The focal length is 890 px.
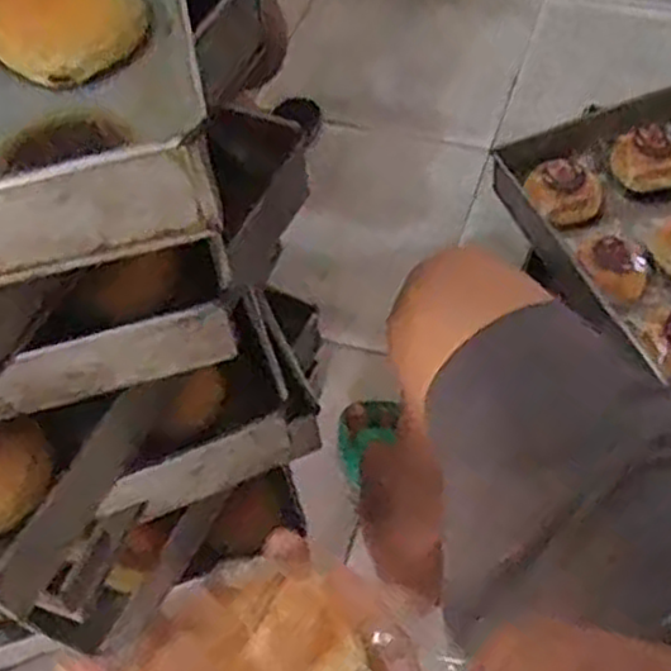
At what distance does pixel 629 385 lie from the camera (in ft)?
1.592

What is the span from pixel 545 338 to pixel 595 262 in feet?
1.840

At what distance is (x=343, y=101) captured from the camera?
135.9 centimetres

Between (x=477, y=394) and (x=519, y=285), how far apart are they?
0.088 m

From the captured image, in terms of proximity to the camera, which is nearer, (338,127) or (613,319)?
(613,319)

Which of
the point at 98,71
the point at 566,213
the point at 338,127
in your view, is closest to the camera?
the point at 98,71

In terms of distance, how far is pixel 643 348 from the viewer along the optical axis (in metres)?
0.951

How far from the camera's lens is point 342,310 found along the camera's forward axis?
44.19 inches

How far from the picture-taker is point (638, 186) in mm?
1111

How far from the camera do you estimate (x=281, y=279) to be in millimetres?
1123

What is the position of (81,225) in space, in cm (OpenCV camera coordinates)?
(-12.0, -5.2, 42.3)

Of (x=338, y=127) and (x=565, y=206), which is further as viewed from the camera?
(x=338, y=127)

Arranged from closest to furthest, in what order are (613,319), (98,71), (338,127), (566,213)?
(98,71) < (613,319) < (566,213) < (338,127)

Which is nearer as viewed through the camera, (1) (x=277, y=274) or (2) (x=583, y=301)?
(2) (x=583, y=301)

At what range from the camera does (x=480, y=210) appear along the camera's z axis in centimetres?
116.5

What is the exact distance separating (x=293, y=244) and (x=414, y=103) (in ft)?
1.314

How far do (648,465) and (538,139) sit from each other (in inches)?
28.84

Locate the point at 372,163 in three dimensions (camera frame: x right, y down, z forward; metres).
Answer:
(0.055, -0.250, 1.297)

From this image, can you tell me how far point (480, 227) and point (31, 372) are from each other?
2.463 ft

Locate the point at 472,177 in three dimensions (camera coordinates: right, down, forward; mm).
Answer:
(195, -224, 1261)

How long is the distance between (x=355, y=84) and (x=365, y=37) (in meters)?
0.093

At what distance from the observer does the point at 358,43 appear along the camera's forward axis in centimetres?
138.0

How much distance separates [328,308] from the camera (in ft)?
3.674
